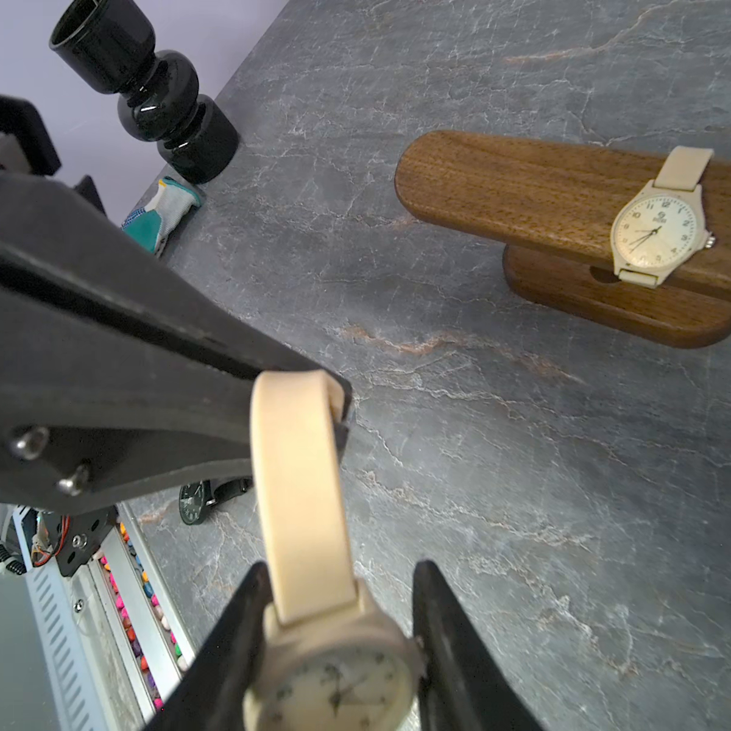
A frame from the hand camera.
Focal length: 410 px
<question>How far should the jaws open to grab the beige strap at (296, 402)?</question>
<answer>~0.6 in.</answer>
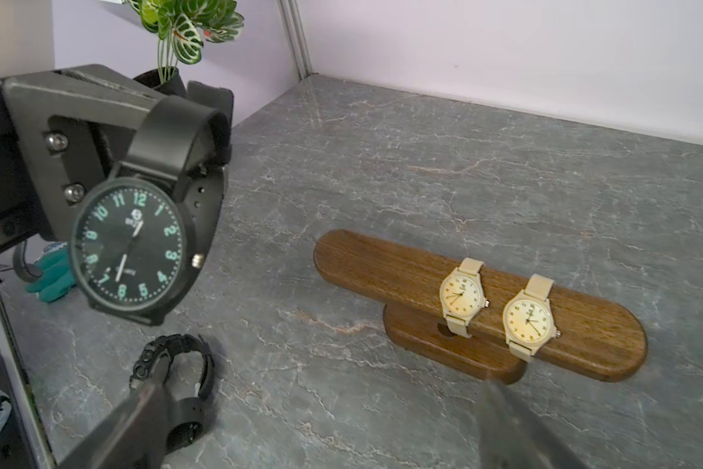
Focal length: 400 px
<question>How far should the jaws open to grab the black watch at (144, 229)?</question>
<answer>~1.6 in.</answer>
